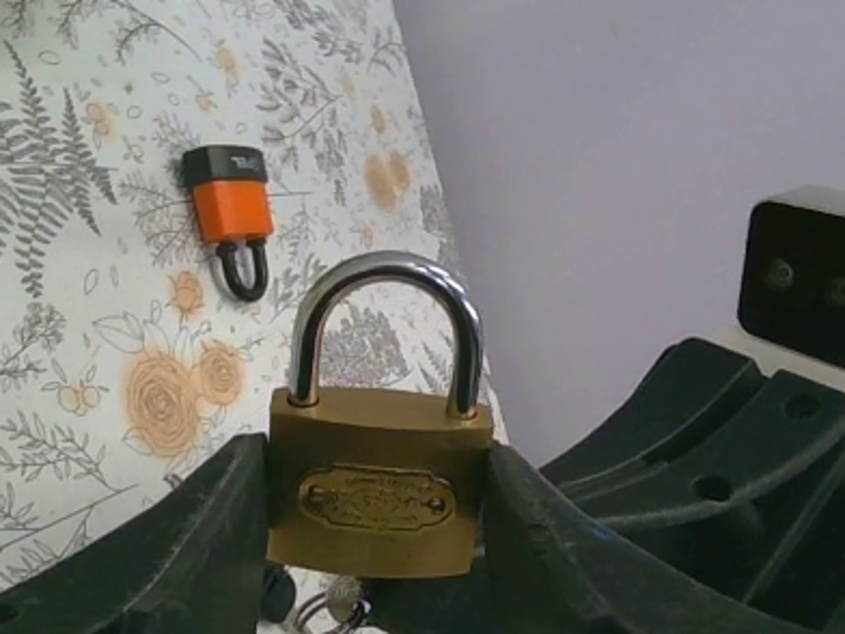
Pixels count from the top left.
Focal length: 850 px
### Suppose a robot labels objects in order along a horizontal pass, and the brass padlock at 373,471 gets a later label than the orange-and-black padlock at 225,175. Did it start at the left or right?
left

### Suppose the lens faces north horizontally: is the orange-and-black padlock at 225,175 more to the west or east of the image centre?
west

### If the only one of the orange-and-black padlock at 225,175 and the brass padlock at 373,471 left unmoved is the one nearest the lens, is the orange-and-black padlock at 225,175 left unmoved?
no

